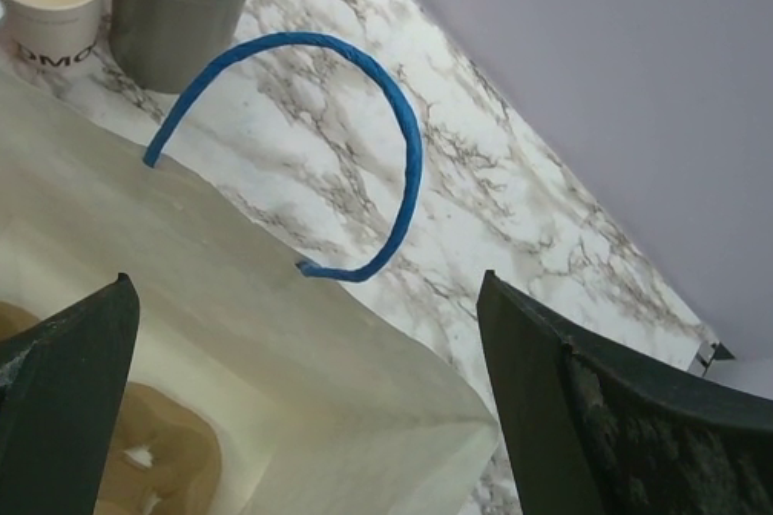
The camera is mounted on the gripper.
[INFO] the cream paper cup left or right of hand: left
[INFO] fingertip distance (the bag seen at (321, 394)): 24.6cm
[INFO] forward distance from fingertips along the tool axis to the cream paper cup: 30.2cm
